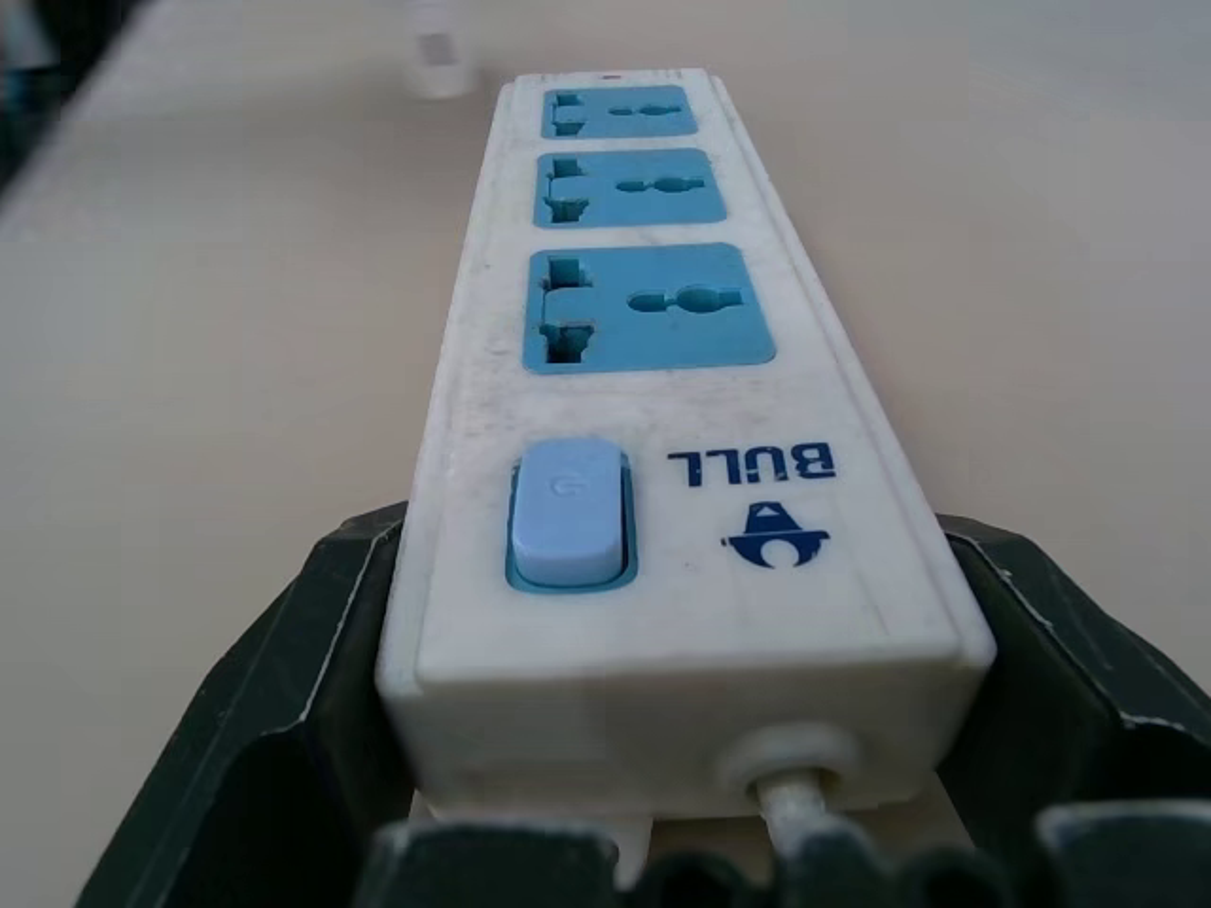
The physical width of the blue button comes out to 0.4 inches.
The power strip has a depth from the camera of 2.7 inches.
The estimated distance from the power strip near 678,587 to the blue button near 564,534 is 0.5 inches.
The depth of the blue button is 2.8 inches.
